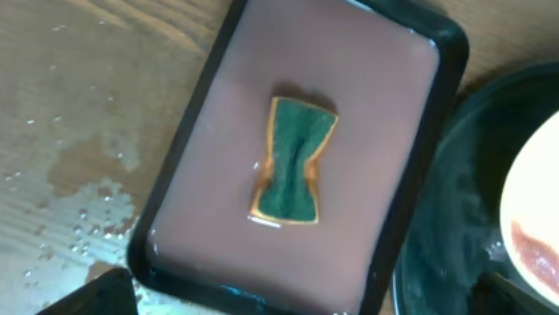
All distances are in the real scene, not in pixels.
dist point (469, 35) to point (124, 80):
0.298 metres.
dist point (96, 51) to point (537, 108):
0.379 metres.
dist point (507, 87) to point (106, 181):
0.344 metres.
